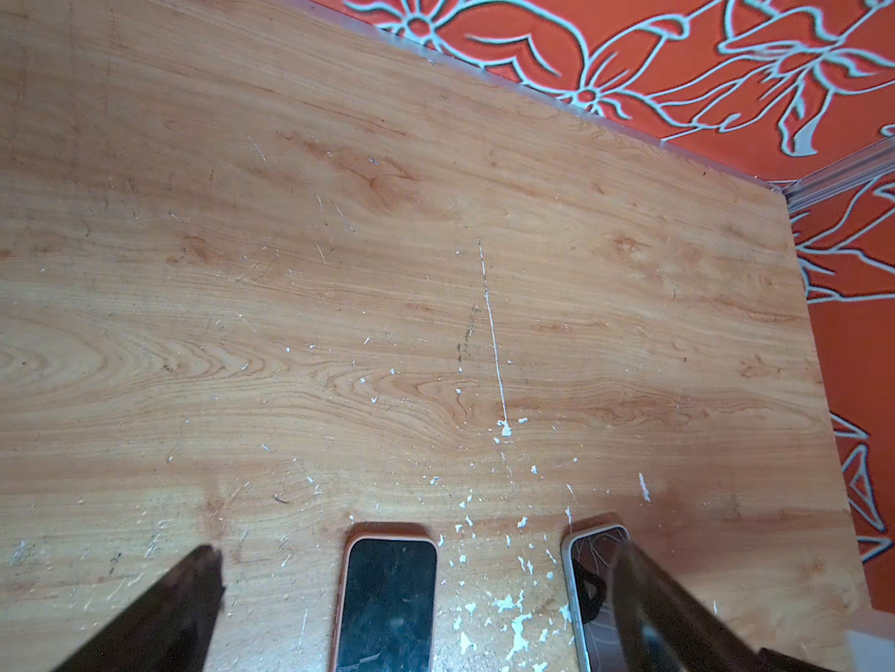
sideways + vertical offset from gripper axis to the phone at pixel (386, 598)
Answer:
You'd move 0.015 m to the left and 0.204 m down.
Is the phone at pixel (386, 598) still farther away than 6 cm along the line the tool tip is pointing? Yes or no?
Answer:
yes
